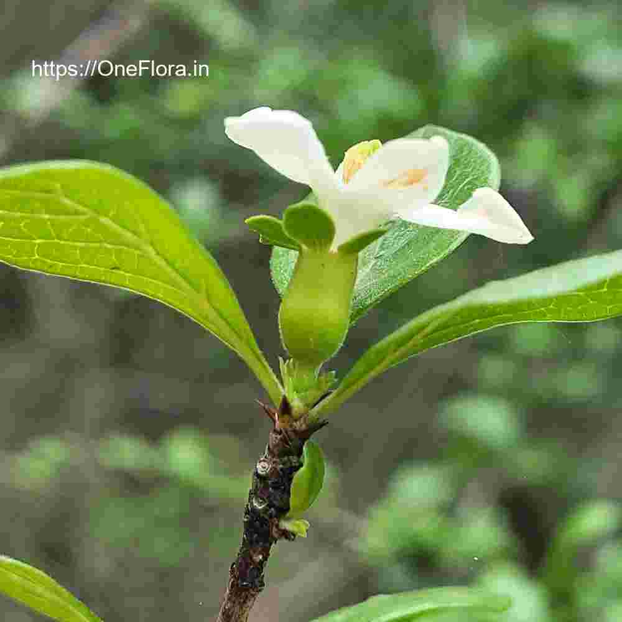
1. wondering how long the white flower is
3 centimetres
2. Estimate the physical length of the green flower tube from the picture.
1 centimetre
3. For the log: distance between the green flower tube near (317, 305) and the curved white petal near (476, 218)?
2 centimetres
4. What's the camera's distance to the green flower tube?
13 centimetres
5. What distance separates the curved white petal near (476, 218) from the camera?
14 centimetres
